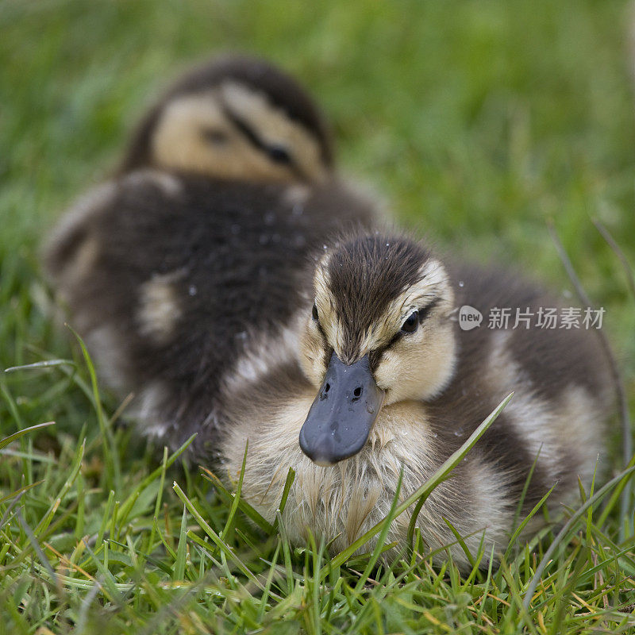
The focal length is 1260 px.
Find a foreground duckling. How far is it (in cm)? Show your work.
Location: (413, 402)
Endpoints: (222, 414), (606, 389)
Size in pixels = √((606 − 222)² + (414 − 389)²) = 385 px
True size ≈ 7.5 cm
Distance = focal length × true size / size in pixels = 1260 × 7.5 / 385 = 24.5 cm
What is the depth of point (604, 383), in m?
0.284
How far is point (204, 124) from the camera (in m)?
0.333
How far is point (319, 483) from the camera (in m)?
0.240
